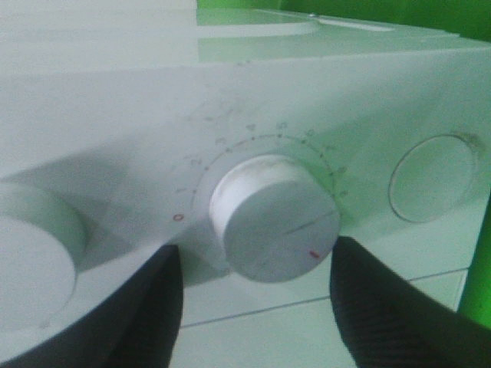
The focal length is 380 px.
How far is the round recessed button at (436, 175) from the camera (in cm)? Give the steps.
Real span ≈ 3.3 cm
Endpoints: (391, 206), (471, 152)
Span in pixels = √((471 - 391)² + (206 - 152)²) = 97 px
Distance = focal length × real span / span in pixels = 380 × 3.3 / 97 = 12.9 cm
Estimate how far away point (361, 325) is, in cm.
8.9
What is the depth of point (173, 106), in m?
0.104
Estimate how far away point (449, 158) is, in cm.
13.4
